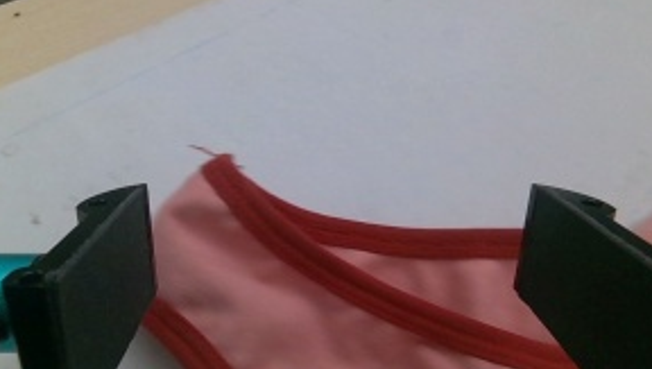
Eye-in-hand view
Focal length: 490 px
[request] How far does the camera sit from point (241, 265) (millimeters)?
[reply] about 147 millimeters
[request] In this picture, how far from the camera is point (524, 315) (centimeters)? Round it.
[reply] about 15 centimeters
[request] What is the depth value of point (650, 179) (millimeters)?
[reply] about 206 millimeters
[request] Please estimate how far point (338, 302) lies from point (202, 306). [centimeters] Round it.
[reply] about 4 centimeters
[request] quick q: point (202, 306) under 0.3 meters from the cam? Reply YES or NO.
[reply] YES
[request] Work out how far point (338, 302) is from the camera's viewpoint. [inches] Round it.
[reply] about 6 inches
